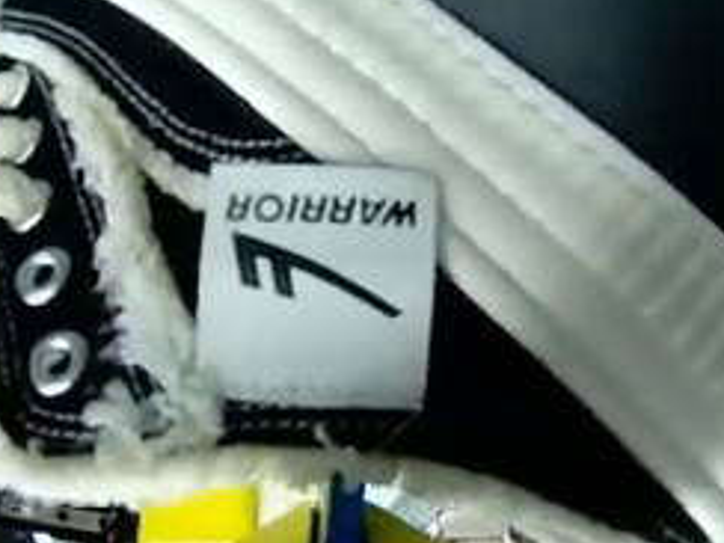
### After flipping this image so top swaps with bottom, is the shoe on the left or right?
left

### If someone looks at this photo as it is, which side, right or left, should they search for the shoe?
left

